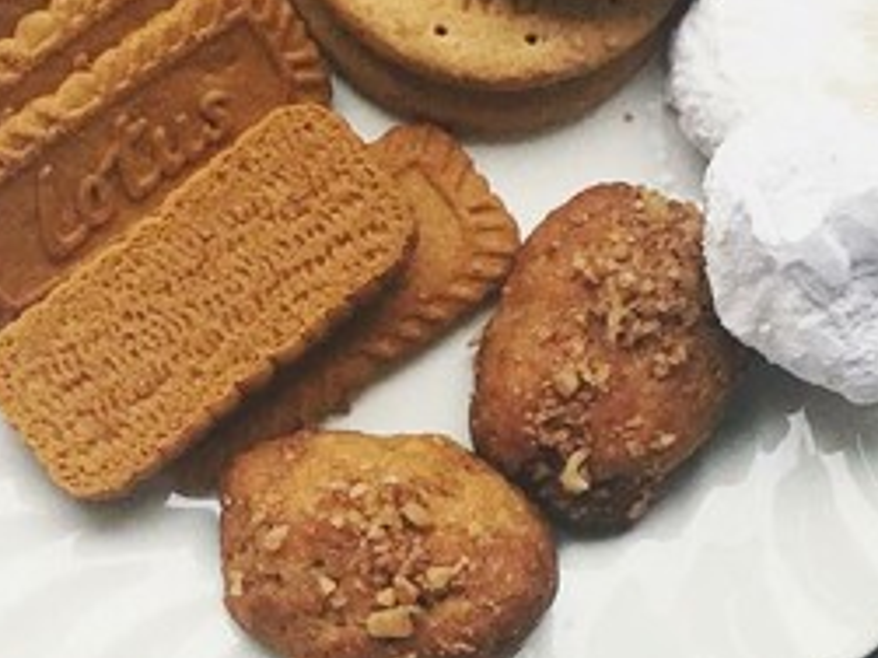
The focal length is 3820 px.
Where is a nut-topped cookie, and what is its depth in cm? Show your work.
Pixel: (603, 358)
Edges: (568, 526), (638, 187)
Apparent size = sqrt((638 - 568)^2 + (526 - 187)^2) = 346 px
Actual size ≈ 5.0 cm
Depth = focal length * actual size / apparent size = 3820 * 5.0 / 346 = 55.2 cm
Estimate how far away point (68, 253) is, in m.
0.562
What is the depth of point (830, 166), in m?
0.535
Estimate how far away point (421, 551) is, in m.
0.550
